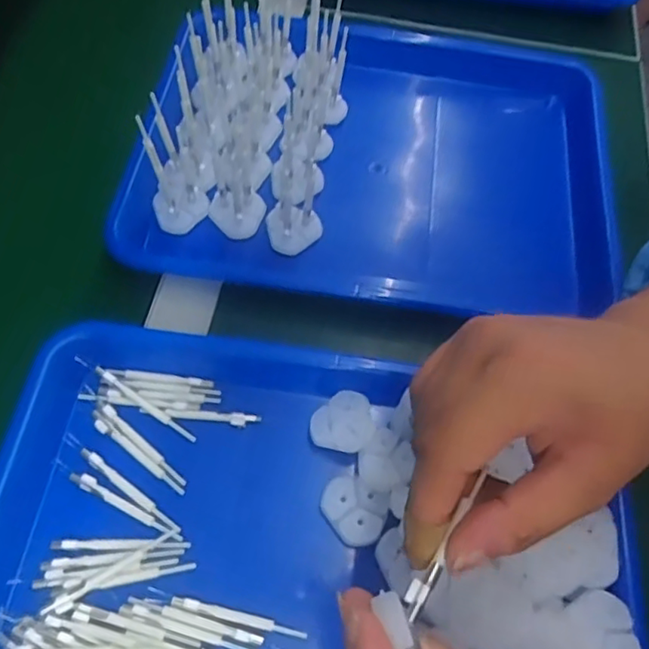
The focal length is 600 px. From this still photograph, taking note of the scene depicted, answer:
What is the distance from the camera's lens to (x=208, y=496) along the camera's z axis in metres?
0.334

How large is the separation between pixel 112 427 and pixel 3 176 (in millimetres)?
653

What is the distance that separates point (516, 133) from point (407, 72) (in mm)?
103

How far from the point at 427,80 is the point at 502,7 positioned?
136mm

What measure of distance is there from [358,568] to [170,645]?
0.100m

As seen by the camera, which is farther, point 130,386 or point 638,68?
point 638,68

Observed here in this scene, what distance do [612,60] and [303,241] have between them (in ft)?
1.109

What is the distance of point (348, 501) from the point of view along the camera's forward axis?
33.1 centimetres

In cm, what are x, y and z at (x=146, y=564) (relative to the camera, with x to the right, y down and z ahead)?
(-9.2, 12.4, 31.4)

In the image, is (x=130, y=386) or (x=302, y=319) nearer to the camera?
(x=130, y=386)

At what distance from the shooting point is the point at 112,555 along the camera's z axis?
12.39 inches

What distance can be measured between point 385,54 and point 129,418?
13.51 inches

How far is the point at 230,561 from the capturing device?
31.9 centimetres

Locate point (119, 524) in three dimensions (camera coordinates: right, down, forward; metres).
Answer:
(-0.109, 0.106, 0.323)

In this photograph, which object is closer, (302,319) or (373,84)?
(302,319)

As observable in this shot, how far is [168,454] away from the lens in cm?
34.1

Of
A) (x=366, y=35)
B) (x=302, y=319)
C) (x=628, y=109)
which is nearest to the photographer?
(x=302, y=319)

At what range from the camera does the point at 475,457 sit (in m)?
0.217

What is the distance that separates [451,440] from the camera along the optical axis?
0.220 metres

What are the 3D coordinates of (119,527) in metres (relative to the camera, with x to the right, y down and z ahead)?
(-0.108, 0.108, 0.322)

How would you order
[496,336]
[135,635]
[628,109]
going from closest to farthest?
[496,336], [135,635], [628,109]

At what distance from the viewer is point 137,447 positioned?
0.341 m

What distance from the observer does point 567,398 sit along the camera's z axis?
0.213 meters
